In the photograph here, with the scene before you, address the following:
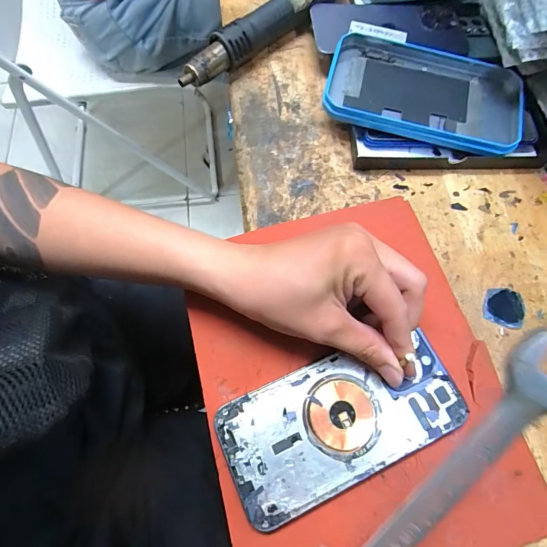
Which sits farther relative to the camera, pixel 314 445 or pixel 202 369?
pixel 202 369

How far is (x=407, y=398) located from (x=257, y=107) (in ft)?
0.966

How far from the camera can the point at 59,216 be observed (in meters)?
0.257

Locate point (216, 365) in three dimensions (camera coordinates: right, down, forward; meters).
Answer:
(-0.042, 0.067, 0.259)

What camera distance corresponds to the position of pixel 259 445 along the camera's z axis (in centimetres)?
22.7

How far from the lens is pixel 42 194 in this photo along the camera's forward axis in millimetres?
262

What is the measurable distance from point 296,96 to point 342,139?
71mm

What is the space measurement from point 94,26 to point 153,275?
26.80 inches

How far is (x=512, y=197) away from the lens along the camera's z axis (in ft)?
1.038

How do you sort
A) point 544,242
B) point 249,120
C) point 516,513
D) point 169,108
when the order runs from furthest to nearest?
point 169,108, point 249,120, point 544,242, point 516,513

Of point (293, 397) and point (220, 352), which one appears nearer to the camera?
point (293, 397)

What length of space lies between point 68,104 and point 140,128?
55.9 cm

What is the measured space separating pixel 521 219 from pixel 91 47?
85.7 cm

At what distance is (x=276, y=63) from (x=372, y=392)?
33.9 centimetres

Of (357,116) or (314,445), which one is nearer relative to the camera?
(314,445)

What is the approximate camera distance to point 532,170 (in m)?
0.325

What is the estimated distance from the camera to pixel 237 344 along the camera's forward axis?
10.36 inches

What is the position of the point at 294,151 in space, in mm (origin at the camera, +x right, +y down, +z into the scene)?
(20, -114, 334)

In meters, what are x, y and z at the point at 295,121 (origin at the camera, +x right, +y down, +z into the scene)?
(0.022, -0.149, 0.348)

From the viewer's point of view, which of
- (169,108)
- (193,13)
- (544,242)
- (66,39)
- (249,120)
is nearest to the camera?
(544,242)

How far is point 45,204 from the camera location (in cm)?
25.8

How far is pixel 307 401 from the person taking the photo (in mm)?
237

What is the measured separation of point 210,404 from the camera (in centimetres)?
24.9
